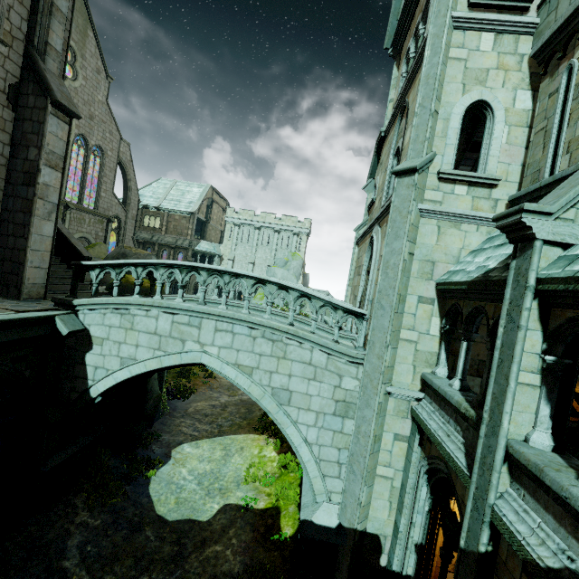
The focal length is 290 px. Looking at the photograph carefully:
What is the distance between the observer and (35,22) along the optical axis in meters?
8.56

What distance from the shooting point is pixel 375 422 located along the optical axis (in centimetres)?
733

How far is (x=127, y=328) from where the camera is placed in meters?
8.53

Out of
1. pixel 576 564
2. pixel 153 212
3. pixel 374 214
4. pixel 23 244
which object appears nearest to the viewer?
pixel 576 564

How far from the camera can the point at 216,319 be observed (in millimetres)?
8273

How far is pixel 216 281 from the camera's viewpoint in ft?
38.1

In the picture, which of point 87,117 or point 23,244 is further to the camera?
point 87,117

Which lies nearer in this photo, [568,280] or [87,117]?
[568,280]

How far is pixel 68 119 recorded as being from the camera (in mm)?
9273

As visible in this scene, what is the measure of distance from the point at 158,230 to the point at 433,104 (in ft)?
150

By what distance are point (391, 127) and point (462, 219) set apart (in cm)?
685

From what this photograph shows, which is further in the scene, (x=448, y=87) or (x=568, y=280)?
(x=448, y=87)

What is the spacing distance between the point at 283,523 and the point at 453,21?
14.9 m

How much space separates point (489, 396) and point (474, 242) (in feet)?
14.4

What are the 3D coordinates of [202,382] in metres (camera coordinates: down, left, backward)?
(6.54, 6.15, -20.41)

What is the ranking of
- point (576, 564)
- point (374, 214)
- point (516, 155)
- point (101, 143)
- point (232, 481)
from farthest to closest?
point (101, 143) > point (374, 214) > point (232, 481) > point (516, 155) > point (576, 564)

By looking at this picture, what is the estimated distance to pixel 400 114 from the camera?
34.7 feet

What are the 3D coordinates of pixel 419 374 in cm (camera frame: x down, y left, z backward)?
(222, -338, -753)

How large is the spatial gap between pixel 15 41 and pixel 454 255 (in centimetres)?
1375

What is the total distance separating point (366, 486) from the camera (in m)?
7.43

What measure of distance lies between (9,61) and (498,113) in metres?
13.5

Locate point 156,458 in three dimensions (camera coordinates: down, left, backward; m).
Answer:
(6.68, 5.25, -11.46)

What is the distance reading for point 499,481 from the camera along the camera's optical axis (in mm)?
4133
